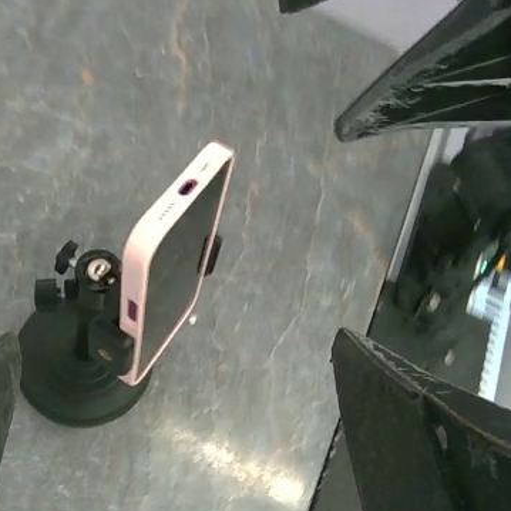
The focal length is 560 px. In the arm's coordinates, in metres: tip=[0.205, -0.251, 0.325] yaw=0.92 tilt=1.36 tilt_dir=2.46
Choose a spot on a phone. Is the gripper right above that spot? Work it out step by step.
Phone: pixel (168, 246)
Spot straight below the gripper: (123, 482)
Offset right in the picture ≈ 0.005 m
Offset up in the picture ≈ 0.065 m
Picture right, in the arm's axes = (cos(yaw), sin(yaw)) = (cos(0.92), sin(0.92)) = (0.606, 0.796)
Picture up, in the arm's axes = (-sin(yaw), cos(yaw)) = (-0.796, 0.606)
Move = offset right · picture right + offset up · picture up = 0.005 · (0.606, 0.796) + 0.065 · (-0.796, 0.606) = (-0.049, 0.043) m
Goal = tip + move = (0.205, -0.251) + (-0.049, 0.043) = (0.156, -0.208) m
Length of the move = √((-0.049)² + 0.043²) = 0.065 m
Lined up (within 0.02 m)? 0.065 ≥ 0.02, so no
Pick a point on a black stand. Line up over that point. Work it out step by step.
Black stand: pixel (74, 346)
Spot straight below the gripper: (123, 482)
Offset right in the picture ≈ -0.043 m
Offset up in the picture ≈ 0.096 m
Picture right, in the arm's axes = (cos(yaw), sin(yaw)) = (cos(0.92), sin(0.92)) = (0.606, 0.796)
Picture up, in the arm's axes = (-sin(yaw), cos(yaw)) = (-0.796, 0.606)
Move = offset right · picture right + offset up · picture up = -0.043 · (0.606, 0.796) + 0.096 · (-0.796, 0.606) = (-0.102, 0.024) m
Goal = tip + move = (0.205, -0.251) + (-0.102, 0.024) = (0.103, -0.227) m
Length of the move = √((-0.102)² + 0.024²) = 0.105 m
Lined up before moving (within 0.02 m)? 0.105 ≥ 0.02, so no
